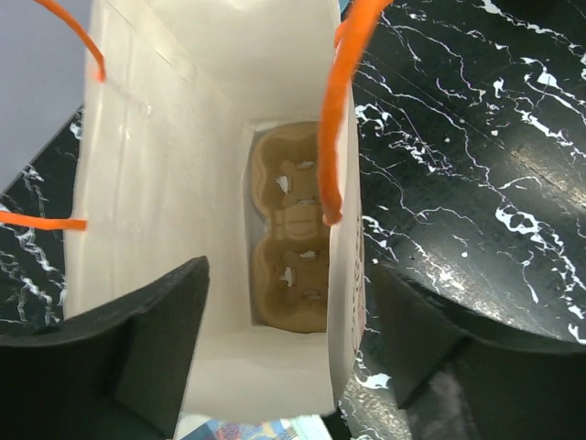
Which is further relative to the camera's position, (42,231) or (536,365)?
(42,231)

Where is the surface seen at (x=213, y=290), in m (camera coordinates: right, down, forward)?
(-0.066, 0.054, 0.291)

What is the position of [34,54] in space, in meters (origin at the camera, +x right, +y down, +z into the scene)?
(-0.305, -0.198, 0.415)

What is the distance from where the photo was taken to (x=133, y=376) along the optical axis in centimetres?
8.1

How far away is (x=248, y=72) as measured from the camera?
29.0cm

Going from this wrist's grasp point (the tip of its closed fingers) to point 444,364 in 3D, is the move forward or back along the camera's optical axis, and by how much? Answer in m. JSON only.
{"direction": "back", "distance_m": 0.069}

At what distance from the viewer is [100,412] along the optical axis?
69 mm

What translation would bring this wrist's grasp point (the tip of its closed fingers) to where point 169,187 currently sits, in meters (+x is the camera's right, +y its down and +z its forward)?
(-0.081, -0.043, 0.089)

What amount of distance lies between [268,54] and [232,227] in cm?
15.7

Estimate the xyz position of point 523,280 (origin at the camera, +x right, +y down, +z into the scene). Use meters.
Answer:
(0.228, 0.057, 0.351)

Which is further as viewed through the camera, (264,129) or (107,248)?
(264,129)

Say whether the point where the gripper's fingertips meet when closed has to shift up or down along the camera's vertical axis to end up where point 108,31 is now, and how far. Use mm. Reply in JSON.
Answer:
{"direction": "up", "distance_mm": 117}

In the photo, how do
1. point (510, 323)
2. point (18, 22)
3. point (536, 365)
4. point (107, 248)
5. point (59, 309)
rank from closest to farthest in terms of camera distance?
point (536, 365), point (107, 248), point (510, 323), point (18, 22), point (59, 309)

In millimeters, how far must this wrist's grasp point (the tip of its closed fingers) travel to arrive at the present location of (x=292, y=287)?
243

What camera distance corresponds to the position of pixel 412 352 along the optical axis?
102 mm

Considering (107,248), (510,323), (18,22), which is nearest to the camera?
(107,248)

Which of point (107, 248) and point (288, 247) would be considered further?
point (288, 247)

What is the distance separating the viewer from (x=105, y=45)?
0.18 m

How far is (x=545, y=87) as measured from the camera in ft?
1.25

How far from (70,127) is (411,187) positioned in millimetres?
468

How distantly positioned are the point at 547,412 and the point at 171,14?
254 millimetres

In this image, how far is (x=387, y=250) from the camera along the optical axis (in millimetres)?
383

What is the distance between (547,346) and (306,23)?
8.97 inches

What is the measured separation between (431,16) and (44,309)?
1.983 ft

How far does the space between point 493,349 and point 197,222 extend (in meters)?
0.24

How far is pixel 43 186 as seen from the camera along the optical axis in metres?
0.49

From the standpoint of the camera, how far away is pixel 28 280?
18.48 inches
